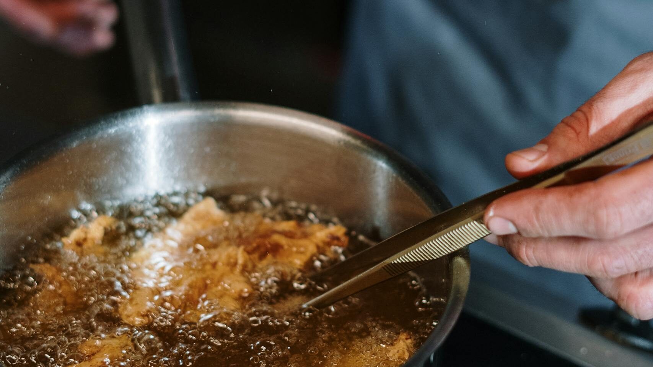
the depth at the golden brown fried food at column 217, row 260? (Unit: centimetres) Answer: 40.1
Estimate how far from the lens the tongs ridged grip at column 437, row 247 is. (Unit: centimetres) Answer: 32.2
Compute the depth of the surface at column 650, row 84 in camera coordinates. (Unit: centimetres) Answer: 34.6
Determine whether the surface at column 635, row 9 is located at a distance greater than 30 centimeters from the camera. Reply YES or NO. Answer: YES.
